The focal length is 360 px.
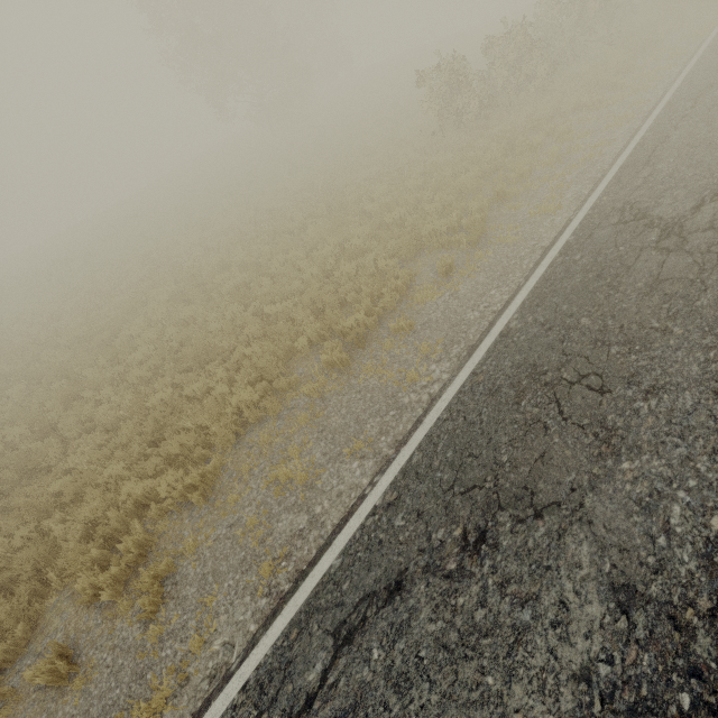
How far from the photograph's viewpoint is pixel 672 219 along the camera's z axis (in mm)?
6570

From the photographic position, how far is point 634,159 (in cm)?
860

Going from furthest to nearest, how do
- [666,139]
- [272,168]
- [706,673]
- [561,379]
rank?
[272,168]
[666,139]
[561,379]
[706,673]

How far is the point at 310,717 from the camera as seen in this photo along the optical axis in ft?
11.4

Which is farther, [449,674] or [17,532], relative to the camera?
[17,532]

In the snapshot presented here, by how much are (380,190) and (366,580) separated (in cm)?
1263

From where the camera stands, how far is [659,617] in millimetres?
3074

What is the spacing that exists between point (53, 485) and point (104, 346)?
6156mm

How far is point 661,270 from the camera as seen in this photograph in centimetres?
579

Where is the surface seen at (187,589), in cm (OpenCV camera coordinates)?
(-242, 326, 507)

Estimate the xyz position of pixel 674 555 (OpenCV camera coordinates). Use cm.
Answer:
(292, 182, 332)

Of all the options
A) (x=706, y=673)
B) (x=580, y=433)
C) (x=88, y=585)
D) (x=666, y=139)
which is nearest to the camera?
(x=706, y=673)

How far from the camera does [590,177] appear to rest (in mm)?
9008

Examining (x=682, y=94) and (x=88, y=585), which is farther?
(x=682, y=94)

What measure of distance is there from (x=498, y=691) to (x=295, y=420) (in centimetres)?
462

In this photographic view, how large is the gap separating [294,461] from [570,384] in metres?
4.36

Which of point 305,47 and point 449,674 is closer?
point 449,674

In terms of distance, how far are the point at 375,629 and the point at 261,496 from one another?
8.85 feet

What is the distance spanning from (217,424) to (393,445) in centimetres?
331

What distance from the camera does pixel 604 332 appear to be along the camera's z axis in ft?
17.6

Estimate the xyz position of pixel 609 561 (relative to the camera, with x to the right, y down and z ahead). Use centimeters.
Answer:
(241, 195, 346)

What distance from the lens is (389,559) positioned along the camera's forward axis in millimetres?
4227

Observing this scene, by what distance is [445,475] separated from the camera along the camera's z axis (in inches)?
185
